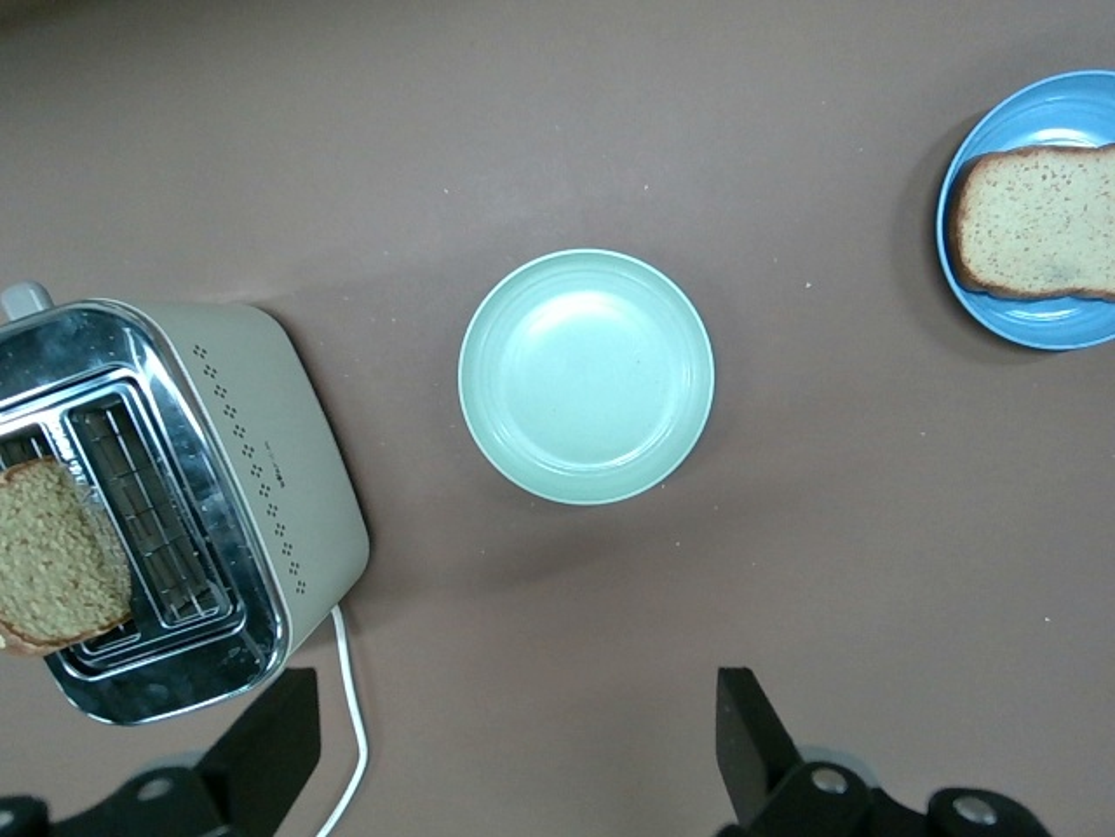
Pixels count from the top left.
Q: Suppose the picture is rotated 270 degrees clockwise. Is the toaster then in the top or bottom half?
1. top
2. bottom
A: 2
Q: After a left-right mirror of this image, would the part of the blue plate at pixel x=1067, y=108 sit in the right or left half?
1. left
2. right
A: 1
